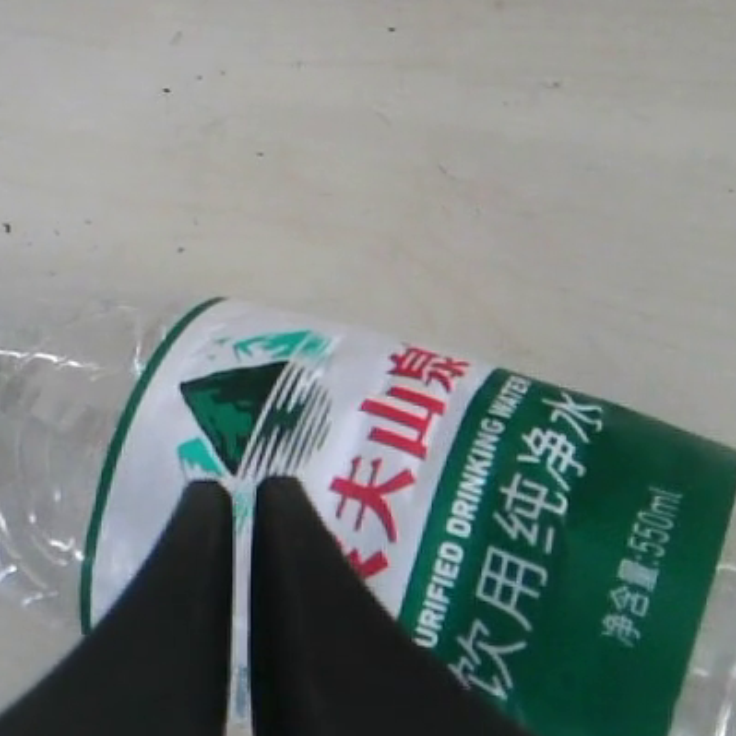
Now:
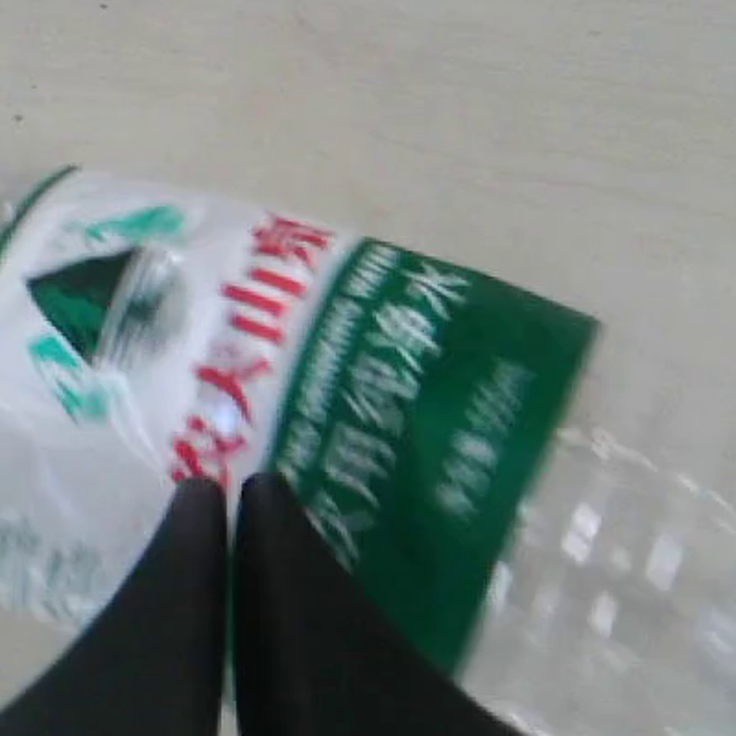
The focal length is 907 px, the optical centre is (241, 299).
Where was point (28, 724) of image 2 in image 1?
on the gripper
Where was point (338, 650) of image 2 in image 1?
on the gripper
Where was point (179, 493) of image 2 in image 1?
moved
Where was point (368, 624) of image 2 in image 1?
on the gripper
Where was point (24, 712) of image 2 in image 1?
on the gripper
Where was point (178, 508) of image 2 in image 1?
on the gripper
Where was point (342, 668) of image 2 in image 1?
on the gripper
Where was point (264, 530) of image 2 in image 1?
on the gripper
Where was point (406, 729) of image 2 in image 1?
on the gripper
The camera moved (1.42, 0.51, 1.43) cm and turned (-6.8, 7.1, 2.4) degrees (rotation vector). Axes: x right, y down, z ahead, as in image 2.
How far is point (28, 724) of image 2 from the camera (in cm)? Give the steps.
In image 1: it moves with the camera, so can't triangulate
Depth ≈ 6.5 cm
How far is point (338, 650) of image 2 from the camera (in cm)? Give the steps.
In image 1: it moves with the camera, so can't triangulate
Depth ≈ 7.8 cm
